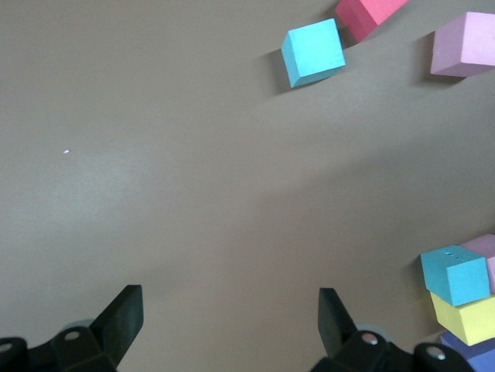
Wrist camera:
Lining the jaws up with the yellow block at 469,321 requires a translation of thirty-three centimetres to the right and fifteen centimetres down.
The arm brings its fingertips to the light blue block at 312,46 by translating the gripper nine centimetres to the right, twenty-two centimetres up and twenty-three centimetres forward.
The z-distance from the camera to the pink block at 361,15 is thirty-nine centimetres.
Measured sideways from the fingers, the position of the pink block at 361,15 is sixteen centimetres to the right.
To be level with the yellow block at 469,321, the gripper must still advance twenty-five centimetres.
